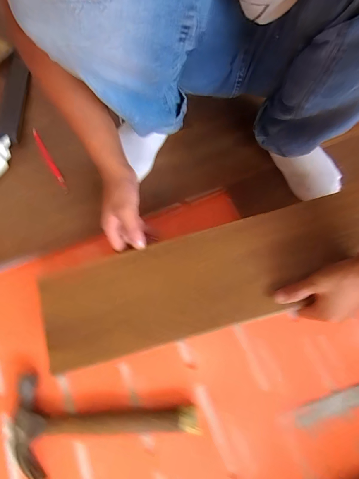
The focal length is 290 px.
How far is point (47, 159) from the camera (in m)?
0.601
